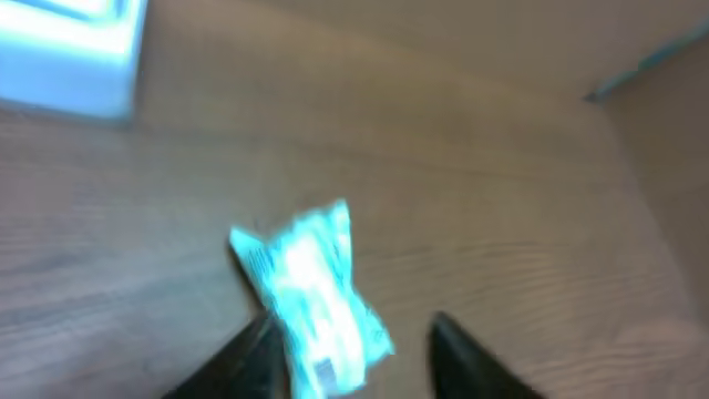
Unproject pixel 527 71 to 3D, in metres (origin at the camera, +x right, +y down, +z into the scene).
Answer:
(0.267, -0.190, 0.538)

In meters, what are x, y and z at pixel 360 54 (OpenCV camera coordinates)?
(0.010, -0.152, 0.381)

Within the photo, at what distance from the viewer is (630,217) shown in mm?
515

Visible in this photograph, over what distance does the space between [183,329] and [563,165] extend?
1.607ft

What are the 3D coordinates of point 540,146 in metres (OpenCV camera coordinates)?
(0.251, -0.068, 0.474)

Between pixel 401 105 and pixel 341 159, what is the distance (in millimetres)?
108

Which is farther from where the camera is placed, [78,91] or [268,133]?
[268,133]

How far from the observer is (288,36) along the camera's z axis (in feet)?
1.130

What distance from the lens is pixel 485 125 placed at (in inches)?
17.22

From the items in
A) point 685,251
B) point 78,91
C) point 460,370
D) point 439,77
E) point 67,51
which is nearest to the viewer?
point 460,370

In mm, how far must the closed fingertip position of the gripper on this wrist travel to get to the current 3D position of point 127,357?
172

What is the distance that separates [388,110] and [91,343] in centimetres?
30.1

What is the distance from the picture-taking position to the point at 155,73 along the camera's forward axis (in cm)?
26.9

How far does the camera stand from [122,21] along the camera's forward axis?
209 mm

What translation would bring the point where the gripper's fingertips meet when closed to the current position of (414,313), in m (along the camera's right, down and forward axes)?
(0.052, 0.060, 0.199)

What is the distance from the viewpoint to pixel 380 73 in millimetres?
383

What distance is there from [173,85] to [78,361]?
19.1 cm

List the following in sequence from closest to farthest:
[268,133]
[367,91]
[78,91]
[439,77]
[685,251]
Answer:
[78,91] → [268,133] → [367,91] → [439,77] → [685,251]

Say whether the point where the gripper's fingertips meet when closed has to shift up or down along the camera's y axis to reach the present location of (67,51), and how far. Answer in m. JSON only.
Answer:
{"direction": "up", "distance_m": 0.114}

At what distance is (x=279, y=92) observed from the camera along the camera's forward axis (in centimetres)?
31.4

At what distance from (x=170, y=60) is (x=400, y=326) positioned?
276 mm

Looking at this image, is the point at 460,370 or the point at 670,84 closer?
the point at 460,370

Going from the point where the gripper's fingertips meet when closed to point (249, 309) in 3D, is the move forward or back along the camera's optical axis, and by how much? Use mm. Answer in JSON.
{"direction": "forward", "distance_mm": 143}

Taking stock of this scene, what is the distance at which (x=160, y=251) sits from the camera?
0.743 ft

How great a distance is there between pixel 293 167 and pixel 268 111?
0.177ft

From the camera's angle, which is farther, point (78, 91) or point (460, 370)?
point (78, 91)

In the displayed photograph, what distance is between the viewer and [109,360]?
195 millimetres
